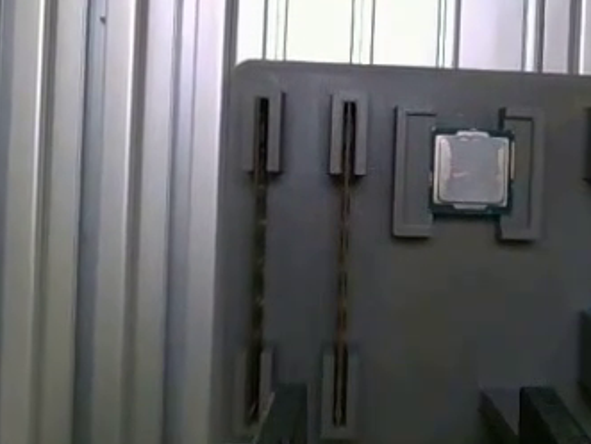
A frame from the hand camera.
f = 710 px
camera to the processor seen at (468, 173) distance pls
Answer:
29.5 cm
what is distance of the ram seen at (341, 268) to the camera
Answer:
30.8 cm
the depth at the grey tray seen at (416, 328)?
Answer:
31.2 cm
